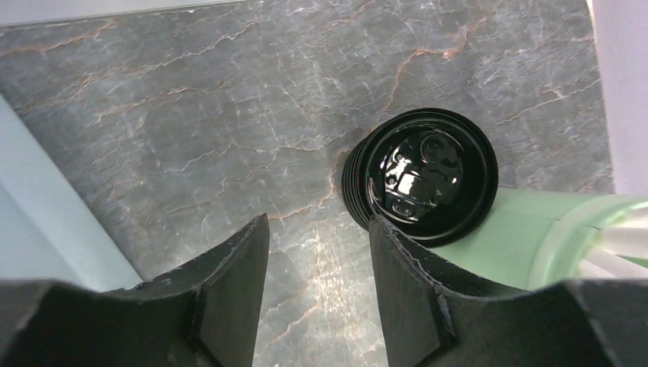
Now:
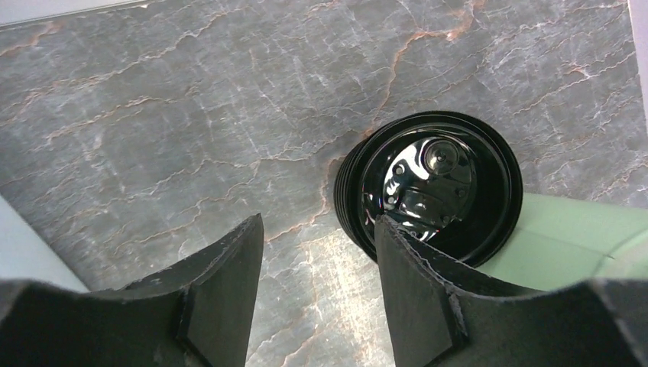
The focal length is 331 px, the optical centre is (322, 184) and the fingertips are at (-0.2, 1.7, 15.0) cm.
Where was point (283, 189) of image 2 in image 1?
[297, 174]
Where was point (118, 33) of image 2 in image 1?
[167, 32]
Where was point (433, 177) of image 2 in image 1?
[427, 165]
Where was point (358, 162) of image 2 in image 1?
[363, 154]
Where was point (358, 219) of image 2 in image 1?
[361, 203]
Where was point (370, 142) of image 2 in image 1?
[374, 135]
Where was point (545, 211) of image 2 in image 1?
[516, 196]
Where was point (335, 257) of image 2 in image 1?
[338, 237]
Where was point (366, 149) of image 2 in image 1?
[370, 141]
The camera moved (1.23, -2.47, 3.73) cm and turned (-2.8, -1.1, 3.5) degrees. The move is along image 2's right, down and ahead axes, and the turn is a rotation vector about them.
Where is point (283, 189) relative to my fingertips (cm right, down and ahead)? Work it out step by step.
Match in image 1: (297, 174)
Lens distortion: small
With the camera's turn undone = (297, 174) rotated by (2.8, 1.1, -3.5) degrees = (302, 159)
Shift in y = 159 - 189 = -30 px
Pixels from centre = 159 - 184 = -25 px
Depth = (focal length * move down - pixels from centre * move ahead) / shift = (331 * (-2.47) - (-25) * 3.73) / (-30) = (-817.57 - (-93.25)) / (-30) = -724.32 / (-30) = 24.1 cm
Right of the camera = (x - centre x) * depth / focal length = (283 - 322) * 24.1 / 331 = -2.8 cm
Down from the camera = (y - centre y) * depth / focal length = (189 - 184) * 24.1 / 331 = 0.4 cm
From the fingertips = (right, down, depth) - fingertips = (-2.8, 0.4, 24.1) - (-0.2, 1.7, 15.0) = (-2.6, -1.3, 9.1) cm
Between the fingers? no
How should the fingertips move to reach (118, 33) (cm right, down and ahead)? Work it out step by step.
Match in image 1: (167, 32)
Lens distortion: small
With the camera's turn undone = (167, 32) rotated by (2.8, 1.1, -3.5) degrees = (162, 23)
Shift in x = 162 - 118 = 44 px
Pixels from centre = 162 - 322 = -160 px
Depth = (focal length * move right - pixels from centre * move ahead) / shift = (331 * 1.23 - (-160) * 3.73) / 44 = (407.13 - (-596.8)) / 44 = 1003.93 / 44 = 22.8 cm
Right of the camera: about -14.3 cm
Down from the camera: about -10.5 cm
From the fingertips = (right, down, depth) - fingertips = (-14.3, -10.5, 22.8) - (-0.2, 1.7, 15.0) = (-14.1, -12.2, 7.8) cm
Between the fingers? no
